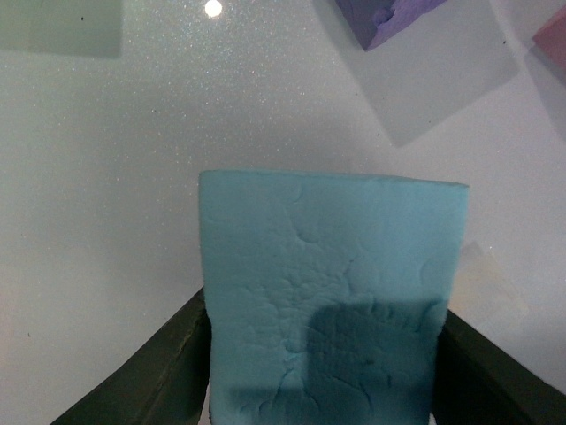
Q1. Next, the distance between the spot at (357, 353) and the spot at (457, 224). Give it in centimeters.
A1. approx. 3.6cm

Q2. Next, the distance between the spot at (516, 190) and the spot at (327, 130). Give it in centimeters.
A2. approx. 8.2cm

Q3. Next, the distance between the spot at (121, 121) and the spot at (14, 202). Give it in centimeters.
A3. approx. 5.5cm

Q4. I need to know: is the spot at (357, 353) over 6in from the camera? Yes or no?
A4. no

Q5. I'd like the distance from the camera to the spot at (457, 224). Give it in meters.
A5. approx. 0.078m

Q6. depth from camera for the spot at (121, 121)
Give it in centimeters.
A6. approx. 14.3cm

